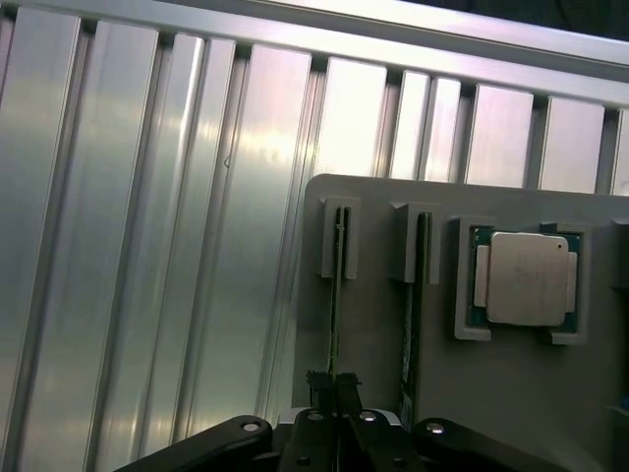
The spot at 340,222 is 2.5 centimeters above the table.
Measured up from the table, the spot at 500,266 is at 2.0 centimeters.
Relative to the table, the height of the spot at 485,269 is 1.8 centimeters.
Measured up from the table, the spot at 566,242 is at 2.0 centimeters.
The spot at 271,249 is 0.0 centimeters above the table.
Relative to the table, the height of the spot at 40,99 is 0.0 centimeters.
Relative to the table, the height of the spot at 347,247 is 2.3 centimeters.
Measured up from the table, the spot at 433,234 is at 2.3 centimeters.
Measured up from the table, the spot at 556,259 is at 2.0 centimeters.
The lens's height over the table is 19.7 centimeters.
